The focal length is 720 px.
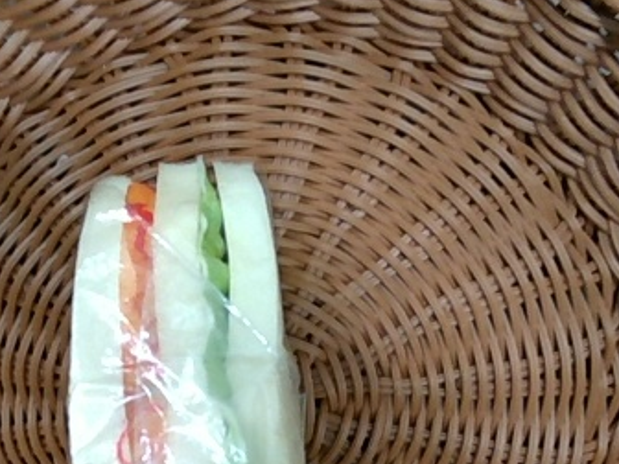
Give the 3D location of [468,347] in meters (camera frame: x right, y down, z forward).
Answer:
(0.048, 0.035, 0.217)

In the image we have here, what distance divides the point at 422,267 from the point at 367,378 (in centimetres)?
3.7

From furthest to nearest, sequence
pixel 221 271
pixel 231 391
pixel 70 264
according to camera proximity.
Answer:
1. pixel 70 264
2. pixel 221 271
3. pixel 231 391

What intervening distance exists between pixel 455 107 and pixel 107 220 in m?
0.106

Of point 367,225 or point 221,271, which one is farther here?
point 367,225

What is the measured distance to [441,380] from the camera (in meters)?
0.217

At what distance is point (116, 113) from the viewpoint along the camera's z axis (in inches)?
8.38

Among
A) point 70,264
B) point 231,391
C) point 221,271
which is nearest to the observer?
point 231,391

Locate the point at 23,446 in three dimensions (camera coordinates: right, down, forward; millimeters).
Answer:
(-93, 69, 218)

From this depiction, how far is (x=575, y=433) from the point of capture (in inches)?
8.59

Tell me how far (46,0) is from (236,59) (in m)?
0.055

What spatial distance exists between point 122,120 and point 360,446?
0.402 feet

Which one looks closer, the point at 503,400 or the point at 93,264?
the point at 93,264

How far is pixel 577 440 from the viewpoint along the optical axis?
218 mm

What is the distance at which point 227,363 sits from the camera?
158 mm

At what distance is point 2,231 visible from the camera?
0.709ft

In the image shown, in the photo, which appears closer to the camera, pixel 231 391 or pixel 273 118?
pixel 231 391

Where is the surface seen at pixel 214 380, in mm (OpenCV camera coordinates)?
(-21, 32, 153)

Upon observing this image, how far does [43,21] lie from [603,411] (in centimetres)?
19.7

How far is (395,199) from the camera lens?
21.7cm

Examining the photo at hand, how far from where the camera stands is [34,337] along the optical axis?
0.216 m

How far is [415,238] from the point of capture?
216 millimetres

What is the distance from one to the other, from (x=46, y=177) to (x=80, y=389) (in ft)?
0.284
